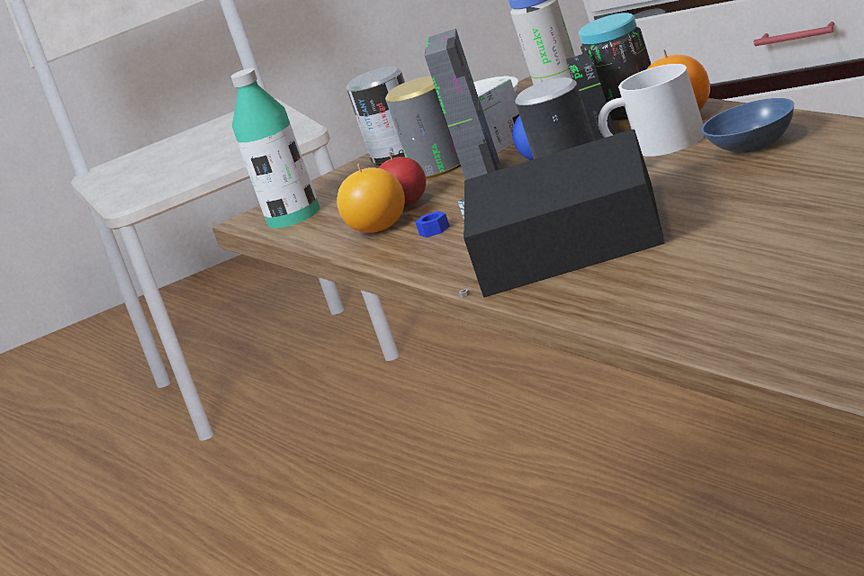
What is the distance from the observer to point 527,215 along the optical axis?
262.4 cm

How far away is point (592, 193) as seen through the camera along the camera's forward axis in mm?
2622

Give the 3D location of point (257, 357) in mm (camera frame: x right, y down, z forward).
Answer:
(-344, 138, 4990)

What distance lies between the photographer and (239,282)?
5.495 meters

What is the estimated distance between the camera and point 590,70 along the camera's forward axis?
2999 millimetres

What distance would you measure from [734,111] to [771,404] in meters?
0.738

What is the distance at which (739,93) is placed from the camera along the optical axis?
4.262m

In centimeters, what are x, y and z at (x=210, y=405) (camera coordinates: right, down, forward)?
(-42.4, 22.4, 482.0)

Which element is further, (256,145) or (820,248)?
(256,145)

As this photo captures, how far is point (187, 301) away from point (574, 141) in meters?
2.692

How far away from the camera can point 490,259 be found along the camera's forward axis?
2.631m

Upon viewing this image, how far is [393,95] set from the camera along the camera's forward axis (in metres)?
3.101

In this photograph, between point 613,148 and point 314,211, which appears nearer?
point 613,148

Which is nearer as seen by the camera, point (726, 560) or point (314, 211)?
point (314, 211)

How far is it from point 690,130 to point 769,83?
136.3 centimetres

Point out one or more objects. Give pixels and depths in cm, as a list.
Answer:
- box (560,213): 261.3 cm

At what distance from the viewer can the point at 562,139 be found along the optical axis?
113.81 inches

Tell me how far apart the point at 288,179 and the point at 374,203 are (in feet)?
0.663
